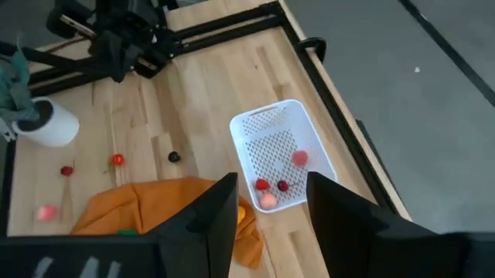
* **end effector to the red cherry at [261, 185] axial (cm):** 33.7
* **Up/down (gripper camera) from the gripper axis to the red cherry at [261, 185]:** down
